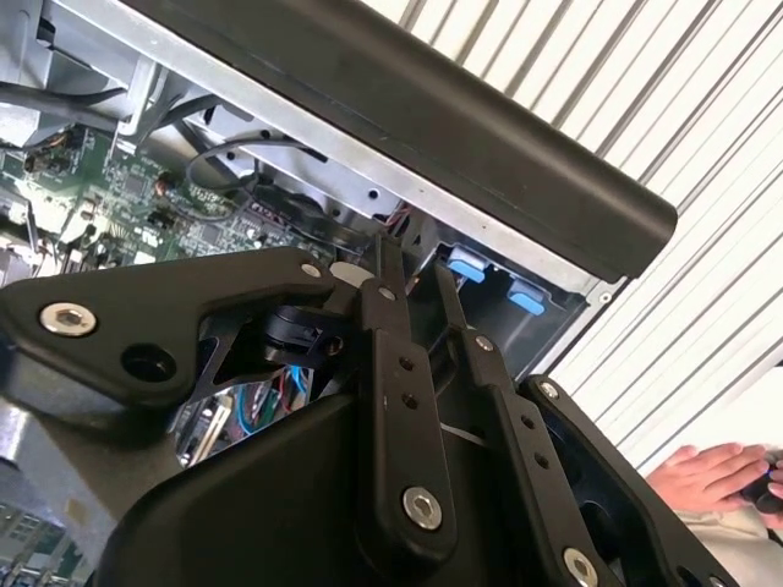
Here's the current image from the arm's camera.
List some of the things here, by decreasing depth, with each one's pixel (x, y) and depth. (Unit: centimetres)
green circuit board: [96, 182]; 33.5 cm
open metal computer chassis: [389, 114]; 16.8 cm

